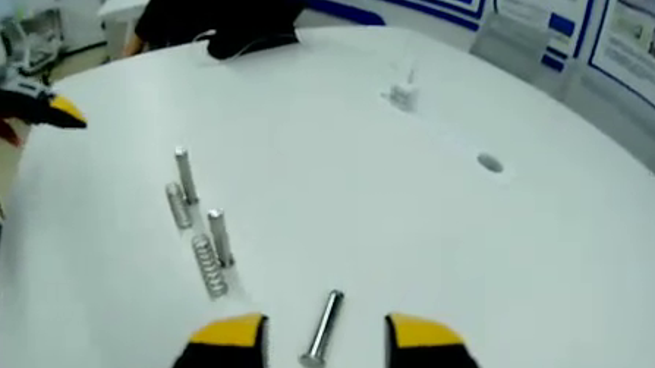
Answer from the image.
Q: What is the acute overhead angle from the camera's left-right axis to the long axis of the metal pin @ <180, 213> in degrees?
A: 57 degrees.
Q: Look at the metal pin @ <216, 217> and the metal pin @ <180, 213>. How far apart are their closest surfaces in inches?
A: 2 inches.
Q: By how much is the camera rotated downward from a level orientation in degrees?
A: 40 degrees.
